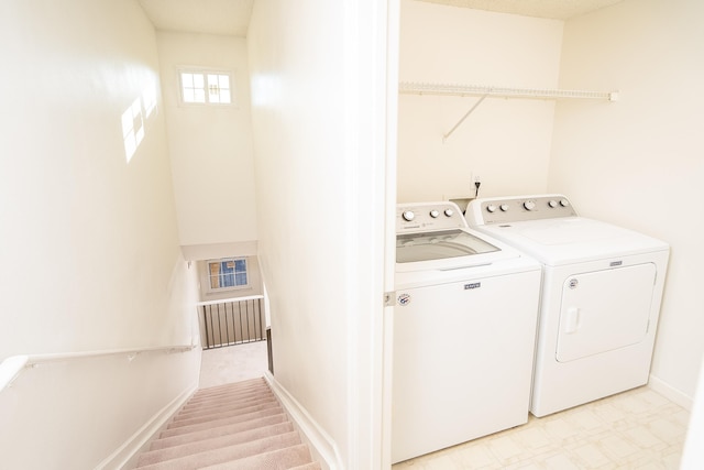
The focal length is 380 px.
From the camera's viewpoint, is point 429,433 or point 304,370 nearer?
point 429,433

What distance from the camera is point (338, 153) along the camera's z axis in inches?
51.9

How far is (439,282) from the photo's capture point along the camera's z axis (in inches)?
64.7

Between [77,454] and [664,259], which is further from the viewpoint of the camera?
[664,259]

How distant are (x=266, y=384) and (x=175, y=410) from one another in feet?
4.38

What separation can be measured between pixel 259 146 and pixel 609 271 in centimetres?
326

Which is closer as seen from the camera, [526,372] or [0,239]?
[0,239]

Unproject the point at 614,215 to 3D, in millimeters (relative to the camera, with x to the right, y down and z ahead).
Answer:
(1679, -127, 2430)

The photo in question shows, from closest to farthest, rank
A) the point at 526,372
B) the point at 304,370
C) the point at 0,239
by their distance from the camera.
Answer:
1. the point at 0,239
2. the point at 526,372
3. the point at 304,370

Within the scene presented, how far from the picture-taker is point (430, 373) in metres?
1.71

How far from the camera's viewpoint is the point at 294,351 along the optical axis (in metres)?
2.63

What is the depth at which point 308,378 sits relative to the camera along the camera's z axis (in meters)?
2.17

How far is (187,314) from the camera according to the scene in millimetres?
5035

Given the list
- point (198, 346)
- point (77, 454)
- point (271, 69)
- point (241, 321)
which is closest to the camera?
point (77, 454)

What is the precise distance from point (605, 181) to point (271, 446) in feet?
8.64

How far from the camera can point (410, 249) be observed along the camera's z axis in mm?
2023

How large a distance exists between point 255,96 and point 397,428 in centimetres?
341

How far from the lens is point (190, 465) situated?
6.48 feet

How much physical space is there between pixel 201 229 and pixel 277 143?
8.39 feet

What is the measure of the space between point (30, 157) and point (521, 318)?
2.14m

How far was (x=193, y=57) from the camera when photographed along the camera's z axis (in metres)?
4.28

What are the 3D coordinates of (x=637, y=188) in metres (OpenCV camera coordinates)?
(1.71, -0.28, 2.27)

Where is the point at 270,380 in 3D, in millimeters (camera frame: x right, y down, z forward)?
(-966, 1711, 4473)
